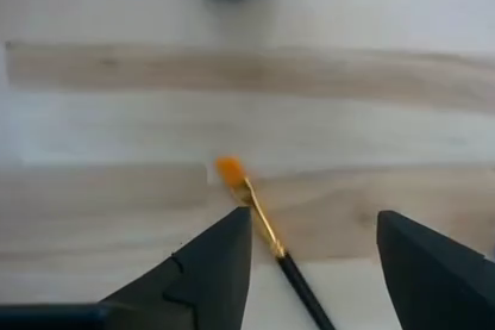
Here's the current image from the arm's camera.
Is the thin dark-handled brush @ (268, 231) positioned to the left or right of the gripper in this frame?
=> Left.
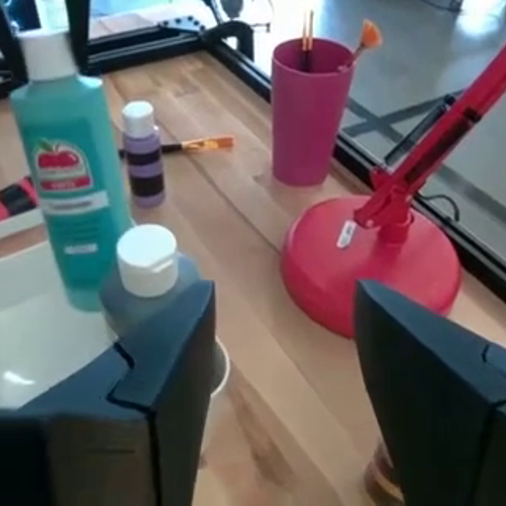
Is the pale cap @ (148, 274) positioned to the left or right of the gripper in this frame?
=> Left.
